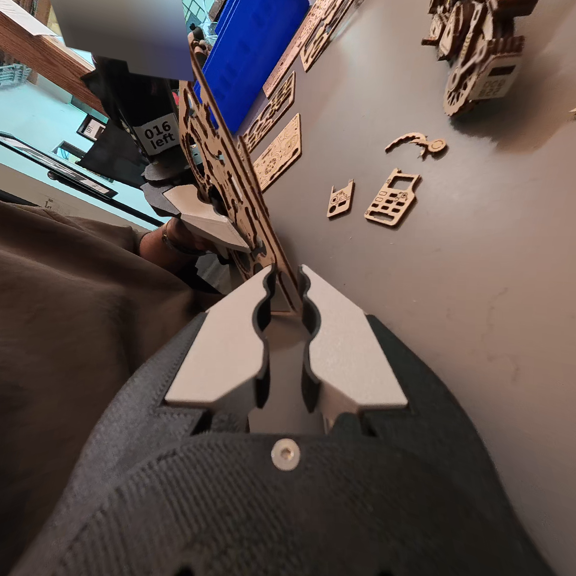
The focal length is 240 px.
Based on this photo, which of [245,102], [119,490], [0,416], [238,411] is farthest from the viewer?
[245,102]

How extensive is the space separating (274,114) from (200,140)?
0.958 ft

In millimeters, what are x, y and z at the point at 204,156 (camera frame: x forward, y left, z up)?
(172, 60, 94)

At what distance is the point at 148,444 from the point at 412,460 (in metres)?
0.057

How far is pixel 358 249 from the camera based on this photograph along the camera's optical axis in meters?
0.167

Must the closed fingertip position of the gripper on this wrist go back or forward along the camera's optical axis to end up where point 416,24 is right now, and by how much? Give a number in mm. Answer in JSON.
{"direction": "forward", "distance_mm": 52}

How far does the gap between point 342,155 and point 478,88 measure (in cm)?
11.4

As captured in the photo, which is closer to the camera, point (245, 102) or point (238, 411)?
point (238, 411)

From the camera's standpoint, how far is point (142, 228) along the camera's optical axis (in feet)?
9.392

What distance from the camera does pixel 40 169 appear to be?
10.114 feet

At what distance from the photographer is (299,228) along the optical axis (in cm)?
23.0

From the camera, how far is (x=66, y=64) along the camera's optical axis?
1.315 m

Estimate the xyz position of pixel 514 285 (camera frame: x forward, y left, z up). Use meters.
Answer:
(0.099, -0.093, 0.001)

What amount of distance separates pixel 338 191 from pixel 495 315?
0.142 meters

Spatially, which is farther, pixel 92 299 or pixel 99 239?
pixel 99 239

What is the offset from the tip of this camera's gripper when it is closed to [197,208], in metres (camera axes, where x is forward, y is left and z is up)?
(0.033, 0.070, 0.047)

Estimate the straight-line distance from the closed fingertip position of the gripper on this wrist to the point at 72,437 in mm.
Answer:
195

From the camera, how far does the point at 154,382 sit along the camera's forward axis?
0.223ft

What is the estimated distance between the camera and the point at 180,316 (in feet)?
0.992

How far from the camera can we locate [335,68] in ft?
0.952

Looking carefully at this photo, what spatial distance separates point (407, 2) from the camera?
22.4 centimetres

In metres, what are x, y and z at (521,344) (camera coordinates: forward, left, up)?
(0.091, -0.088, -0.021)

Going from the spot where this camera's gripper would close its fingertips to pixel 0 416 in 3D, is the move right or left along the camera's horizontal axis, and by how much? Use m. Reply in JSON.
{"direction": "left", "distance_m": 0.190}

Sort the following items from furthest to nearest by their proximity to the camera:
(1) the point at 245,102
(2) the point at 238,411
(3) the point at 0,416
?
(1) the point at 245,102 → (3) the point at 0,416 → (2) the point at 238,411

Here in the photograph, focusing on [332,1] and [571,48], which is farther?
[332,1]

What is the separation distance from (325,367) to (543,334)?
83mm

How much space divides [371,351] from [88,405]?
224 millimetres
